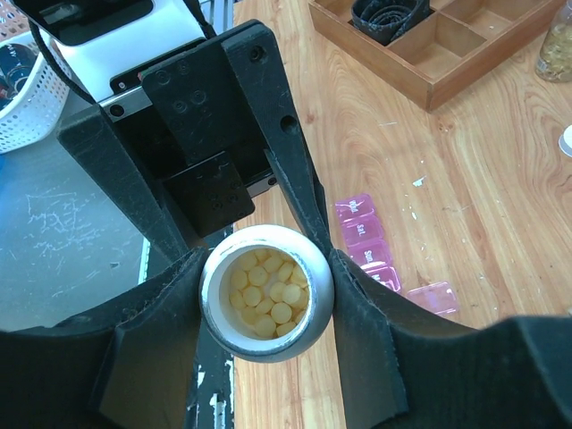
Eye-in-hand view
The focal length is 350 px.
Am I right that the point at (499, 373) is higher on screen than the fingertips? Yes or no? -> no
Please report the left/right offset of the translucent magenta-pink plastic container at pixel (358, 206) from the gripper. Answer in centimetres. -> right 9 centimetres
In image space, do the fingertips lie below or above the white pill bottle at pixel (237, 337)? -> above
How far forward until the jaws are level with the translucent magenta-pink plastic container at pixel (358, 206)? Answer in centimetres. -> 17 centimetres
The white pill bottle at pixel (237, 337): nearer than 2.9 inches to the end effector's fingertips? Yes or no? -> yes
